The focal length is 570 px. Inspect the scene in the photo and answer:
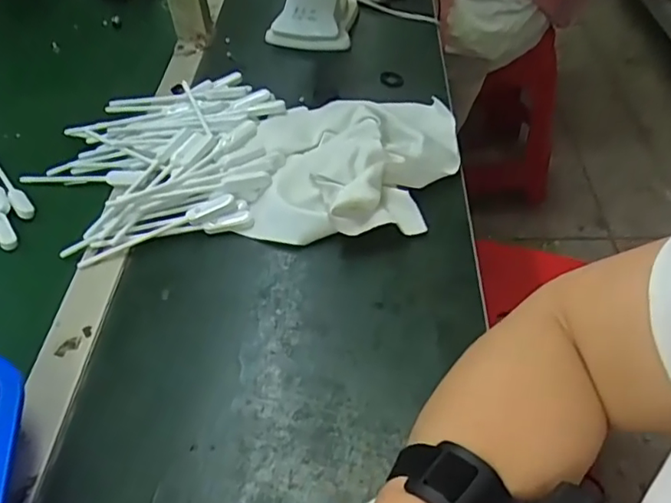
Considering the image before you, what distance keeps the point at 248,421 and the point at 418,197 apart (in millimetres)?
242

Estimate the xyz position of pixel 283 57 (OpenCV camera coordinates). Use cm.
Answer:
(-6.6, -24.7, 72.8)

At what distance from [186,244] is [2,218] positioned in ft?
0.610

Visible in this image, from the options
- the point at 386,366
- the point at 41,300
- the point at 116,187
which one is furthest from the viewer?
the point at 116,187

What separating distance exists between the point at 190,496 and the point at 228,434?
4.4cm

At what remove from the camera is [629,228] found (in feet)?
5.204

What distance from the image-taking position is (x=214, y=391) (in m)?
0.400

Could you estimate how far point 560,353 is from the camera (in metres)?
0.327

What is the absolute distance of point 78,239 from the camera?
50.9cm

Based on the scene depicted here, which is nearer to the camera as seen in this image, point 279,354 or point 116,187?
point 279,354

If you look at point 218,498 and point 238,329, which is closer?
point 218,498

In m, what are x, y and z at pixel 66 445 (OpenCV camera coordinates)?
(-0.177, 0.128, 0.375)

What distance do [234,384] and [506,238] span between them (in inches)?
45.87

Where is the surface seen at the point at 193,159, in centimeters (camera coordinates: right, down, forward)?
(-13.9, -9.0, 56.1)

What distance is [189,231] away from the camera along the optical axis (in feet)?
1.648

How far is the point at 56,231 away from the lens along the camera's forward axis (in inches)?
20.62

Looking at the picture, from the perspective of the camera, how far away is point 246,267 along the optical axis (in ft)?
1.588

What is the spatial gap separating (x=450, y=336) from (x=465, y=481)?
151 millimetres

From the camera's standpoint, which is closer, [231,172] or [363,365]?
[363,365]

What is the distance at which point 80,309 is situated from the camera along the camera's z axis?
45.9 cm

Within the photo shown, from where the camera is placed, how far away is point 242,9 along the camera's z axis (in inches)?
36.39

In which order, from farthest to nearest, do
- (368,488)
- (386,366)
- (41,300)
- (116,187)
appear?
(116,187)
(41,300)
(386,366)
(368,488)

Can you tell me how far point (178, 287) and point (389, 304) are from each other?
0.565ft
